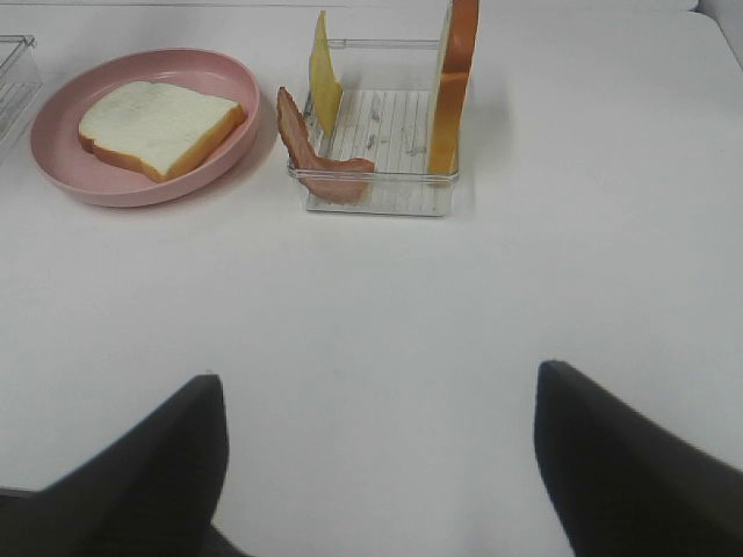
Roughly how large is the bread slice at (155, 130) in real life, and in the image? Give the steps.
Physical size ~ 12.9 cm
Edge pixels: (86, 112), (216, 146)
Apparent size = sqrt((216 - 86)**2 + (146 - 112)**2) = 134 px
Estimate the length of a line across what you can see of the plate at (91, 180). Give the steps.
Physical size ~ 20.0 cm
Edge pixels: (36, 161), (259, 94)
Apparent size = sqrt((259 - 36)**2 + (161 - 94)**2) = 233 px
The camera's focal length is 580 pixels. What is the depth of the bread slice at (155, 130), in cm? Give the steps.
Depth = focal length * physical size / apparent size = 580 * 12.9 / 134 = 55.8 cm
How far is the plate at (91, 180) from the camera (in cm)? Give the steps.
Depth = focal length * physical size / apparent size = 580 * 20.0 / 233 = 49.8 cm
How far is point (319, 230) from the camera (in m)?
0.47
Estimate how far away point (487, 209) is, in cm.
47.4
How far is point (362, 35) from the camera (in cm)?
64.9
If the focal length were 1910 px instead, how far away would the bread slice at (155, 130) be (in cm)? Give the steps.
Depth = focal length * physical size / apparent size = 1910 * 12.9 / 134 = 183.9 cm
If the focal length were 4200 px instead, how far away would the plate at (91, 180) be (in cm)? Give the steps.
Depth = focal length * physical size / apparent size = 4200 * 20.0 / 233 = 360.5 cm
